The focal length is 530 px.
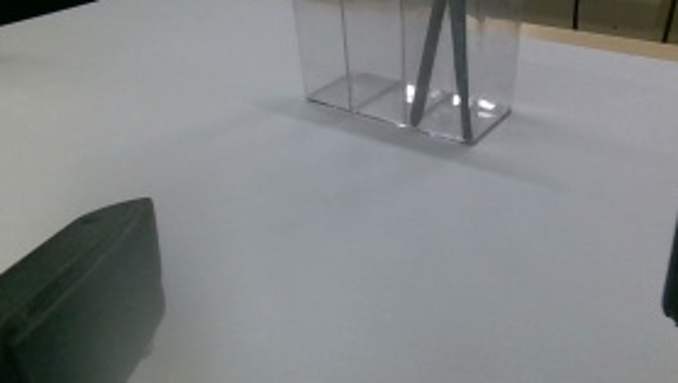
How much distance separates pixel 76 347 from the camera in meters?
0.06

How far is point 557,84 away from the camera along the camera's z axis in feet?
1.14

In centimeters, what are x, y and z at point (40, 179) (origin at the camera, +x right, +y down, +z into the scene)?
(-16.7, -0.7, 30.5)

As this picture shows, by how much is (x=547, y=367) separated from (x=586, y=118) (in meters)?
0.19

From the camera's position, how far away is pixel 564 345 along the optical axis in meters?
0.18

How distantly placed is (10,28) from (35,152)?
34.4 centimetres

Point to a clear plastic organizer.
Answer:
(410, 30)

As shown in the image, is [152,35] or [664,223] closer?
[664,223]

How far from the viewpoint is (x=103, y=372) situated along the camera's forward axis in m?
0.07

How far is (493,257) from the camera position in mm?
215

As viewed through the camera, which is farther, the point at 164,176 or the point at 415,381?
the point at 164,176

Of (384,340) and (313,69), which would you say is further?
(313,69)

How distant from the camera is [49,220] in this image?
0.27 meters

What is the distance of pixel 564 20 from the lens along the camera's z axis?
1469 mm

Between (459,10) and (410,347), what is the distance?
0.16 m

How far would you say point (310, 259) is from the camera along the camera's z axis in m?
0.23

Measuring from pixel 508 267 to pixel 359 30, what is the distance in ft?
0.53

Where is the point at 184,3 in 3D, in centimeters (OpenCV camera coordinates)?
(-17.6, -21.4, 60.9)
